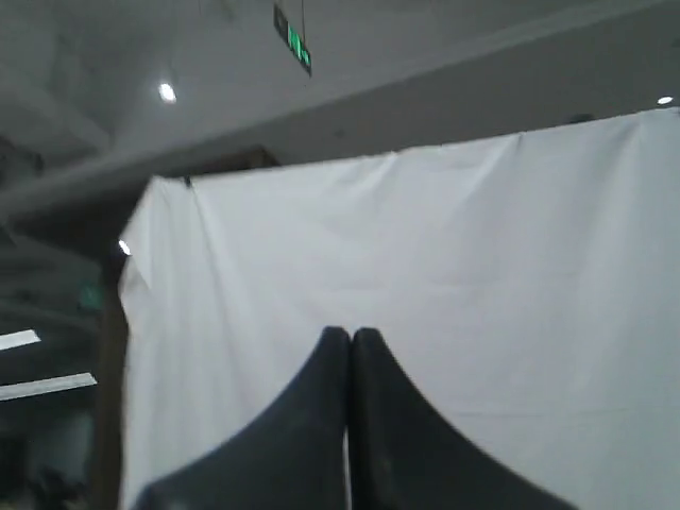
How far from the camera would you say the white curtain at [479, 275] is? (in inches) Around 41 inches.
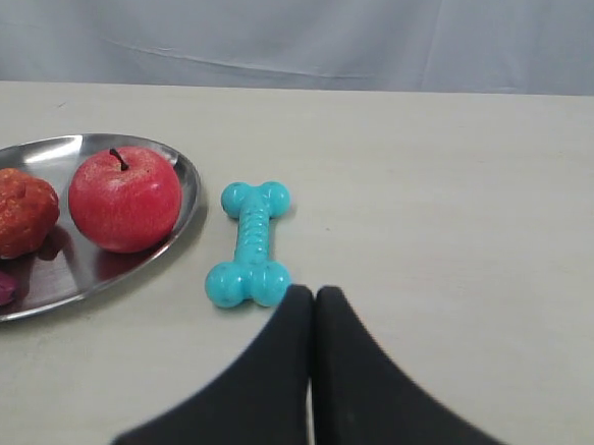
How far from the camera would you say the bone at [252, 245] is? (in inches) Around 15 inches.
